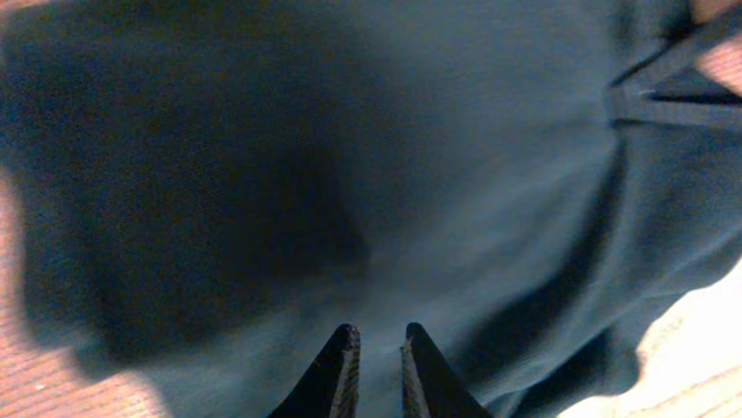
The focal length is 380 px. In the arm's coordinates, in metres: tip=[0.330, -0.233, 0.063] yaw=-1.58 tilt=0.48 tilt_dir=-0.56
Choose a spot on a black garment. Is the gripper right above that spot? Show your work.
Black garment: pixel (299, 166)
Going straight down, the gripper lands at: (329, 280)
Offset right in the picture: about -0.012 m
Offset up in the picture: about 0.048 m
Picture right, in the arm's axes = (cos(yaw), sin(yaw)) = (cos(-1.58), sin(-1.58)) = (-0.009, -1.000)
Picture up, in the arm's axes = (-sin(yaw), cos(yaw)) = (1.000, -0.009)
Move = offset right * picture right + offset up * picture up = -0.012 * (-0.009, -1.000) + 0.048 * (1.000, -0.009) = (0.048, 0.012) m
New position = tip + move = (0.330, -0.233) + (0.048, 0.012) = (0.378, -0.221) m
Length of the move = sqrt(0.048^2 + 0.012^2) = 0.049 m
Lined up (within 0.02 m)? 0.049 >= 0.02, so no
